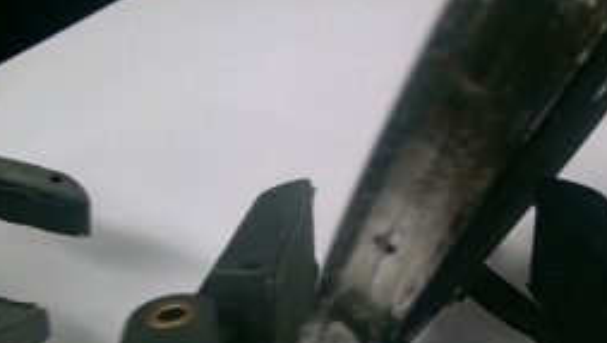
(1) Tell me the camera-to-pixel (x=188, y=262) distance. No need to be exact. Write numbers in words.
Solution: Twenty-two centimetres.
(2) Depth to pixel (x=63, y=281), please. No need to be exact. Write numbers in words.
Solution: Twenty-three centimetres.
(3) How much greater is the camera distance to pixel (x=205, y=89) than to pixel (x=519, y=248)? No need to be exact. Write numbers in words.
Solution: Fourteen centimetres.
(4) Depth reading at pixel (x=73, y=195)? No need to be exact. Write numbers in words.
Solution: Seventeen centimetres.
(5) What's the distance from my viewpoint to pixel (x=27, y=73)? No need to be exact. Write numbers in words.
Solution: Thirty-nine centimetres.
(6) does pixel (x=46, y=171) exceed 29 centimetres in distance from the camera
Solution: No.
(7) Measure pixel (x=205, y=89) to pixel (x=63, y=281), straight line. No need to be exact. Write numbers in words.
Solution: Fourteen centimetres.
